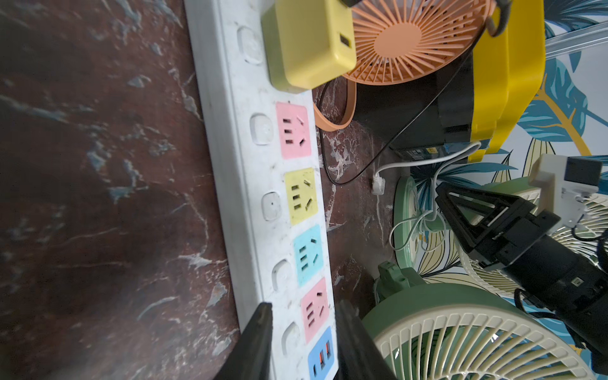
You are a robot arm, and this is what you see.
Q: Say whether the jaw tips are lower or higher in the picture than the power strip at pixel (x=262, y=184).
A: lower
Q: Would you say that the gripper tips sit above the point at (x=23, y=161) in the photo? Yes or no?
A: no
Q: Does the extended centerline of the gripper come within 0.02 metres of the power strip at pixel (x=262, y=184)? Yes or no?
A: no
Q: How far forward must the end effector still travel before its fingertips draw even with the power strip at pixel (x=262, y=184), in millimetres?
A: 49
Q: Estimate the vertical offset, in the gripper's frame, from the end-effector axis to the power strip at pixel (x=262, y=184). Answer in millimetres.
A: 35 up
